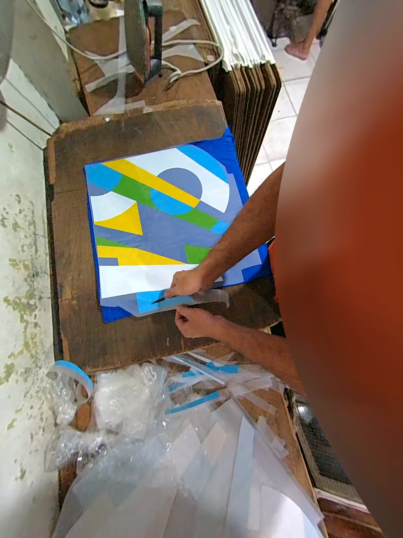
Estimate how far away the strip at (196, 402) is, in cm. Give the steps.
Endpoints: (165, 413), (219, 394)
True span ≈ 15.0 cm
Span in the image = sqrt((219 - 165)^2 + (413 - 394)^2) = 57 px
Focal length ≈ 180 px
Distance = focal length * true span / span in the image = 180 * 15.0 / 57 = 47.4 cm
